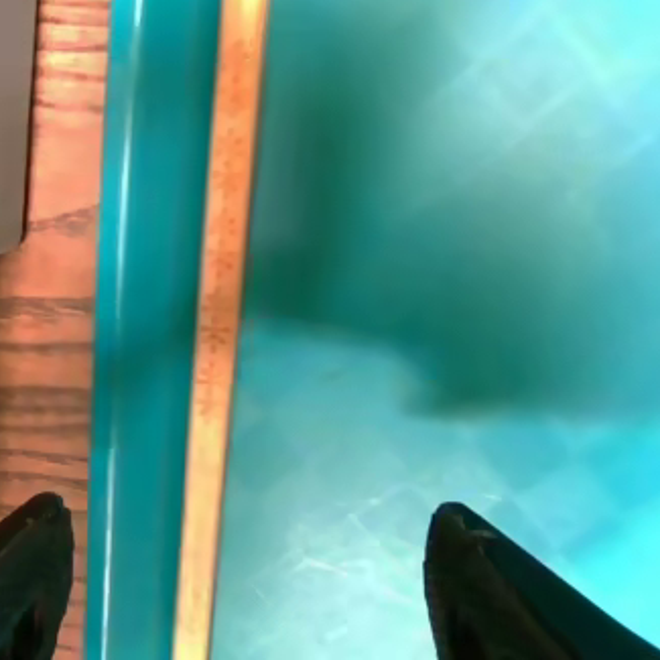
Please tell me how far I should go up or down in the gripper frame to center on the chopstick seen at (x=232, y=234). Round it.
Up 3 centimetres
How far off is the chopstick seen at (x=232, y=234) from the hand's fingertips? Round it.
About 5 centimetres
